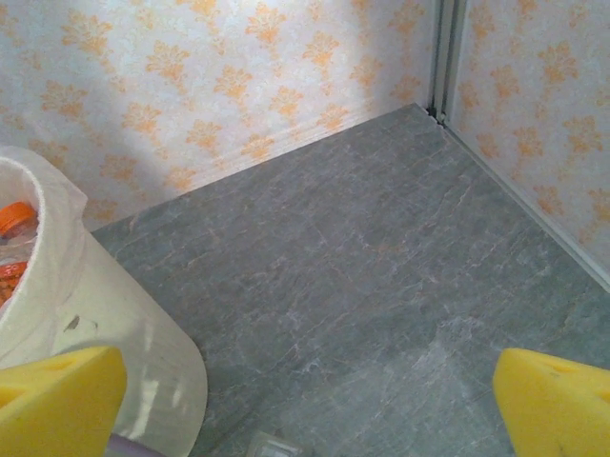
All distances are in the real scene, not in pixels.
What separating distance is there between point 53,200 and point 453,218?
47.0cm

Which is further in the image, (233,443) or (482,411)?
(233,443)

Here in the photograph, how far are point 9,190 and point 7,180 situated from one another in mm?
18

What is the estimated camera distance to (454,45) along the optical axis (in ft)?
1.948

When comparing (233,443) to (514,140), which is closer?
(233,443)

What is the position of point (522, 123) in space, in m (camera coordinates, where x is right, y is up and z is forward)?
(0.313, 0.150, 0.541)

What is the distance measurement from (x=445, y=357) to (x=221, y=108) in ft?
1.527

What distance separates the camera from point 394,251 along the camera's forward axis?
1.691ft

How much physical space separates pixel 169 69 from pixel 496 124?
503mm

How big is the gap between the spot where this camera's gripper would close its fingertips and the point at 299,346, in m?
0.385

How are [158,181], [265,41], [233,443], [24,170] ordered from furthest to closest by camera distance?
[158,181] > [265,41] > [233,443] > [24,170]

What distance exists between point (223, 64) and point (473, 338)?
485 mm

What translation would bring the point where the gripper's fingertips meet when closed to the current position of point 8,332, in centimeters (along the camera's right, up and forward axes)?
(-15.7, -2.1, 9.9)

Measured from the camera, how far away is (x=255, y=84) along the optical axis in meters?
0.564

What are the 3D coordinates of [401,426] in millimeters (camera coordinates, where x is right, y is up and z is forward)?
(98, -212, 390)

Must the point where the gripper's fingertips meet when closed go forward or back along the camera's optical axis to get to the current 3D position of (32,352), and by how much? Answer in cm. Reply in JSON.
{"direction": "forward", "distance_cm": 11.2}

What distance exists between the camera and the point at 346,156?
64.2 cm

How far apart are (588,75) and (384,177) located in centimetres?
28.1

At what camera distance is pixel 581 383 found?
7.2 centimetres

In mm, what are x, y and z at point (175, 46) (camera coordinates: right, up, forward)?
(-175, 236, 486)

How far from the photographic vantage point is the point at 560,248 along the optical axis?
47.4 cm

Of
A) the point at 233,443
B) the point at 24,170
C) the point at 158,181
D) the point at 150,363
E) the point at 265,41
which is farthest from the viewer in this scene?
the point at 158,181

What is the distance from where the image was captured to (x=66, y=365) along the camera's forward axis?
0.079m

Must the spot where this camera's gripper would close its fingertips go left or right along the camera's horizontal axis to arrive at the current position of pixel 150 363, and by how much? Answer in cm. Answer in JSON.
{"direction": "left", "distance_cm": 14.2}

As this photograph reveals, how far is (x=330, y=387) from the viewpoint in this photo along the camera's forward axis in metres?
0.425

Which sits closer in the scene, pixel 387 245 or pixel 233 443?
pixel 233 443

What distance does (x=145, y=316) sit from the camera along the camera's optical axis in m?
0.345
